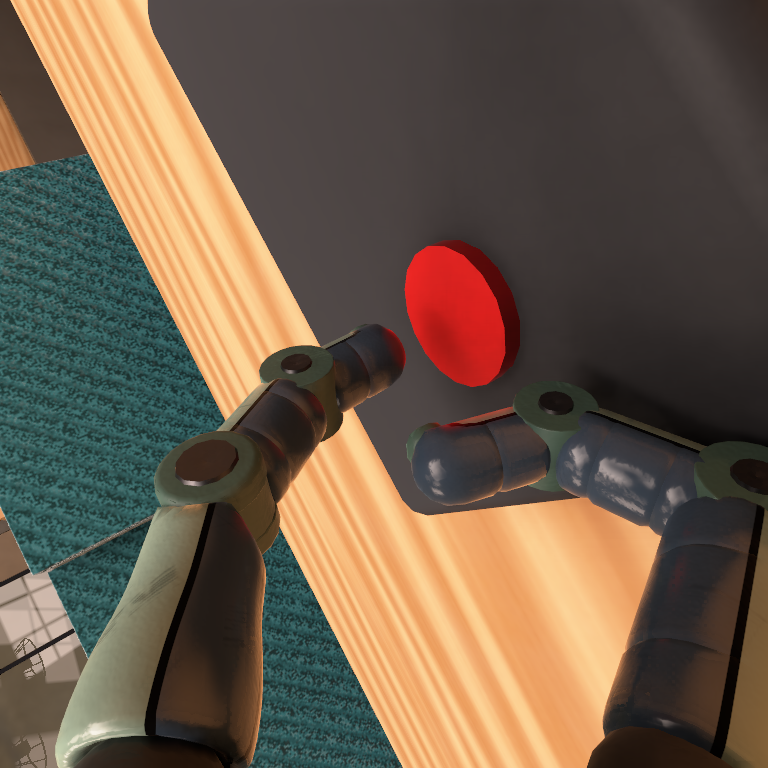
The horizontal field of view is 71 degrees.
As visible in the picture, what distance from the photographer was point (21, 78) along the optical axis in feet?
13.006

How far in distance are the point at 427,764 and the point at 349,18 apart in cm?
52.0

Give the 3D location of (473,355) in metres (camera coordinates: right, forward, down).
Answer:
(0.015, 0.093, -0.005)

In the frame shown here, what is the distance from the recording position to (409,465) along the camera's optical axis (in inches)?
5.56

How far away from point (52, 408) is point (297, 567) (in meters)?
0.392

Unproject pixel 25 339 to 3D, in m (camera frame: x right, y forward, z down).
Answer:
(-0.448, 0.673, -0.056)

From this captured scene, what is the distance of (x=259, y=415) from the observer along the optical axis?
0.233 ft

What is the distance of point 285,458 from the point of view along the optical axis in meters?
0.070

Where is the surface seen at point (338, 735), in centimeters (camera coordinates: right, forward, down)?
(-6.4, 75.3, 49.1)

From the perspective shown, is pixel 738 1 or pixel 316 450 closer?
pixel 738 1

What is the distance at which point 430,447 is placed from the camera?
2.61 inches

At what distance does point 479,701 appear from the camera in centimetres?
28.5

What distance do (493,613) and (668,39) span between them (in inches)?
8.66

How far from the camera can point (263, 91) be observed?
0.406 feet

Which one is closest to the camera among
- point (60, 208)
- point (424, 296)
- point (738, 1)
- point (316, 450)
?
point (738, 1)

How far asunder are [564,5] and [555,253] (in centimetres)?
2.8

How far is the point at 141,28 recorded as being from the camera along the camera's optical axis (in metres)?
0.292

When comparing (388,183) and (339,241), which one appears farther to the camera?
(339,241)

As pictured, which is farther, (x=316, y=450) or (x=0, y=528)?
(x=0, y=528)

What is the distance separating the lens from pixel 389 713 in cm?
48.8

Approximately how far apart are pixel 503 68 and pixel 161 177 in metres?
0.375

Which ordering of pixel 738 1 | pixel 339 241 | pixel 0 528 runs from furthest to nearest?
pixel 0 528 > pixel 339 241 > pixel 738 1

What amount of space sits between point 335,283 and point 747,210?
0.094m
